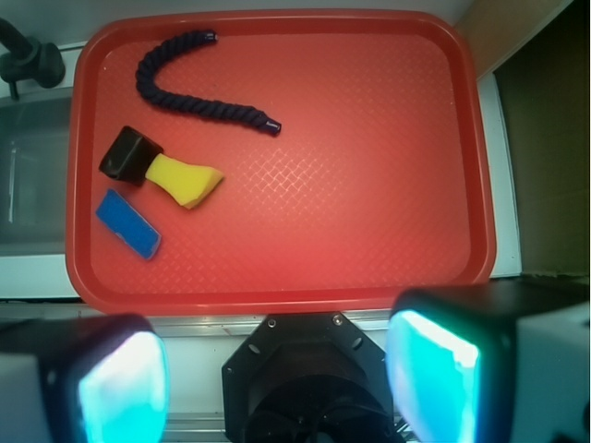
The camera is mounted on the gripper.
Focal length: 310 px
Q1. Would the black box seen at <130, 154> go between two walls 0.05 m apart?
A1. yep

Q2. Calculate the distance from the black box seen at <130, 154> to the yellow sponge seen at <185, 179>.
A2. about 5.0 cm

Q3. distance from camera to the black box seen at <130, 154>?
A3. about 26.0 cm

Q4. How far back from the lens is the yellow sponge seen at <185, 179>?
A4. about 27.3 cm

